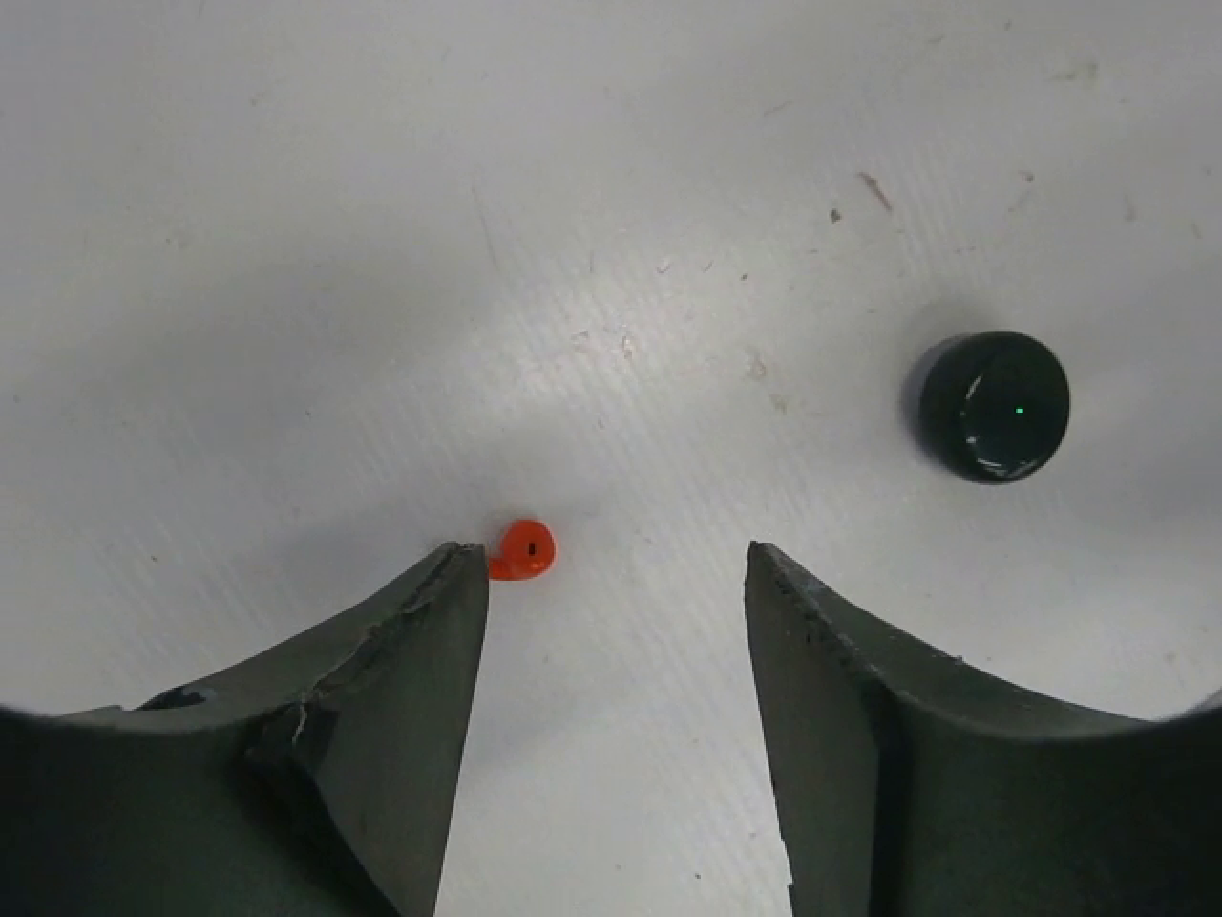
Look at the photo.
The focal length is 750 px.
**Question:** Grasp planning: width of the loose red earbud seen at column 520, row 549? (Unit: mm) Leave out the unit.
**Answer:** 17

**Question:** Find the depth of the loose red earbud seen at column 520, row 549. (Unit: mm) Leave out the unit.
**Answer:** 215

